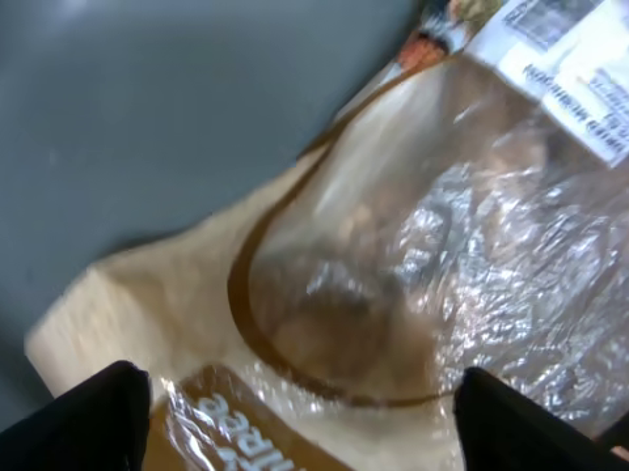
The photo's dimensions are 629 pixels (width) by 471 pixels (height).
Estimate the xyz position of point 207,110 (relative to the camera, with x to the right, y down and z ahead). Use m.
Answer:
(-0.036, -0.041, 0.140)

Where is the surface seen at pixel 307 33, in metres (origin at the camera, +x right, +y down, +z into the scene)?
(-0.003, -0.069, 0.144)

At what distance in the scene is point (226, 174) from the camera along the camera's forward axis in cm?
14.4

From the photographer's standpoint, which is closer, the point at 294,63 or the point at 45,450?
the point at 45,450

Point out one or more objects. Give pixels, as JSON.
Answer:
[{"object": "tan bag", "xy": [402, 274]}, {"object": "white printed label", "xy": [591, 72]}]

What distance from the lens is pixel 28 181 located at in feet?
0.439

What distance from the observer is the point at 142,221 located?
14.0 centimetres

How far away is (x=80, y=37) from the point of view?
0.131 metres

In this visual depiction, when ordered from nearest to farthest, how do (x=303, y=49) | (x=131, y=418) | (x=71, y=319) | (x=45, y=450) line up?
(x=45, y=450), (x=131, y=418), (x=71, y=319), (x=303, y=49)

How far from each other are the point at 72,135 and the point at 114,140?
0.044 feet

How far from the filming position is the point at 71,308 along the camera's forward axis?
124 millimetres

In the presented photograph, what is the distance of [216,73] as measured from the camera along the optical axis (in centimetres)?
13.9

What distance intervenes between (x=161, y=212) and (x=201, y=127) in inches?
1.23

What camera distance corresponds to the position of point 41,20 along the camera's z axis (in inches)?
5.13

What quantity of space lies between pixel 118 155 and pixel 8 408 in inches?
3.69

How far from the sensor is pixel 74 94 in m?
0.133

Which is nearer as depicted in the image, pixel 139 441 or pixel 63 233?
pixel 139 441

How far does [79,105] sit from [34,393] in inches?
3.83
